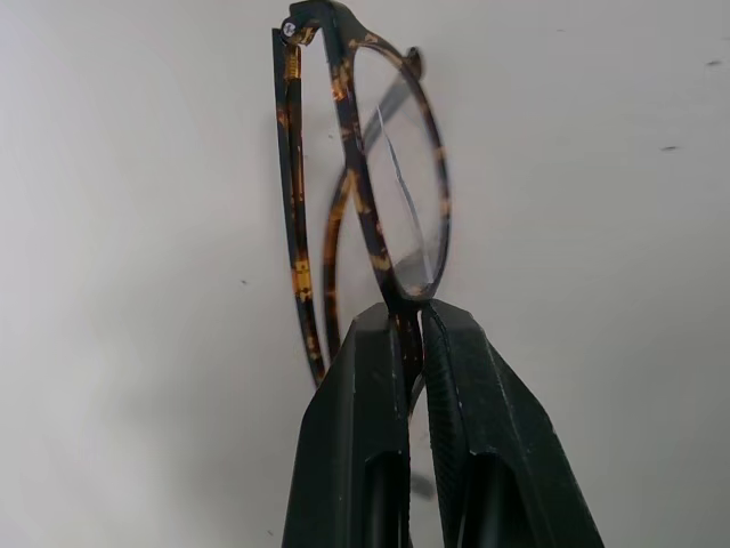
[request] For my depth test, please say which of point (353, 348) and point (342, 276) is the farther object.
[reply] point (342, 276)
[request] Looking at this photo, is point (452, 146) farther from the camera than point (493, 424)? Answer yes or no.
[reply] yes
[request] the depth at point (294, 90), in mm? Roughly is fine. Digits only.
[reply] 99
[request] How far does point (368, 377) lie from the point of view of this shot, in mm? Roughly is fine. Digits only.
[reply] 72
